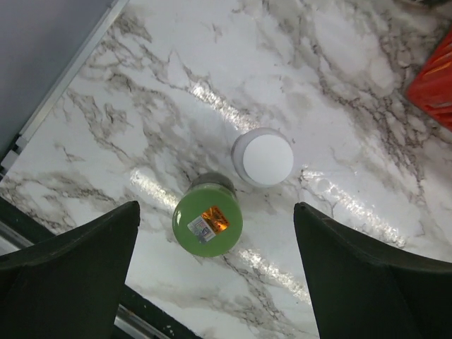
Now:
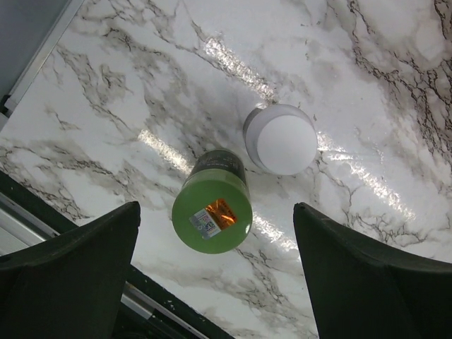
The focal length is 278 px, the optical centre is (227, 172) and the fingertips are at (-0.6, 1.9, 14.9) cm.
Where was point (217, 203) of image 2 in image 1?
[211, 210]
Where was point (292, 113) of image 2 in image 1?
[272, 133]
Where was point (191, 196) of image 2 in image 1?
[188, 205]
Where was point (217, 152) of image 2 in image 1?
[209, 174]
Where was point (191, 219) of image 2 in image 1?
[189, 226]
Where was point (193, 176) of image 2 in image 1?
[189, 191]
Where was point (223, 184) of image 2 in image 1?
[216, 193]
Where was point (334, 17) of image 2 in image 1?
[301, 58]
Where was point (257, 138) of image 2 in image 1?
[243, 153]
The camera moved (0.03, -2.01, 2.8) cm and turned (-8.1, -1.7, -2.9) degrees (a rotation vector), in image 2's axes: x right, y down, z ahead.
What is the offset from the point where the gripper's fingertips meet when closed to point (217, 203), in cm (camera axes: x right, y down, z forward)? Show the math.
In image 1: (211, 210)
Lens distortion: small
With the camera's turn undone = (211, 210) rotated by (8.1, 1.7, 2.9) degrees = (218, 170)
Disparity in y = 170 - 203 = -33 px
Pixels from centre = 170 - 172 = -2 px
Depth = (focal length * move down - pixels from centre * move ahead) / disparity = (278 * (-2.01) - (-2) * 2.8) / (-33) = (-558.78 - (-5.6)) / (-33) = -553.18 / (-33) = 16.8 cm
Right of the camera = (x - centre x) * depth / focal length = (217 - 227) * 16.8 / 278 = -0.6 cm
Down from the camera = (y - centre y) * depth / focal length = (203 - 172) * 16.8 / 278 = 1.9 cm
Offset = (right, down, depth) - fingertips = (-0.6, 1.9, 16.8) - (-0.6, 1.9, 14.9) = (0.0, 0.0, 1.9) cm
Between the fingers? maybe
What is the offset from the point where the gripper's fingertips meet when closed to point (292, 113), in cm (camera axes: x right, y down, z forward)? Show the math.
In image 1: (272, 133)
Lens distortion: small
With the camera's turn undone = (272, 133) rotated by (8.1, 1.7, 2.9) degrees = (285, 94)
Disparity in y = 94 - 113 = -19 px
Pixels from centre = 94 - 172 = -78 px
Depth = (focal length * move down - pixels from centre * move ahead) / disparity = (278 * (-2.01) - (-78) * 2.8) / (-19) = (-558.78 - (-218.4)) / (-19) = -340.38 / (-19) = 17.9 cm
Right of the camera = (x - centre x) * depth / focal length = (292 - 227) * 17.9 / 278 = 4.2 cm
Down from the camera = (y - centre y) * depth / focal length = (113 - 172) * 17.9 / 278 = -3.8 cm
Offset = (right, down, depth) - fingertips = (4.2, -3.8, 17.9) - (-0.6, 1.9, 14.9) = (4.8, -5.7, 3.0) cm
Between the fingers? no
